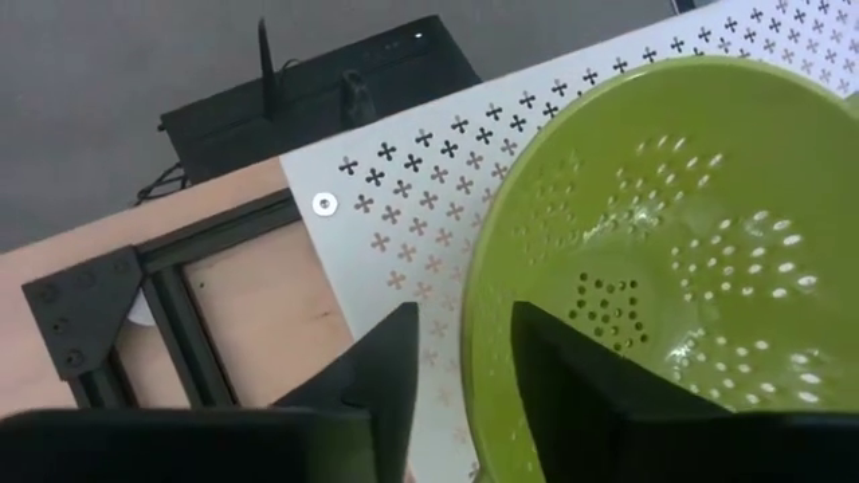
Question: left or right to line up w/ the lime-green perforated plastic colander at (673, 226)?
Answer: Right.

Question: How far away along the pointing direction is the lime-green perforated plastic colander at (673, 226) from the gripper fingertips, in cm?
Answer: 5.5 cm.

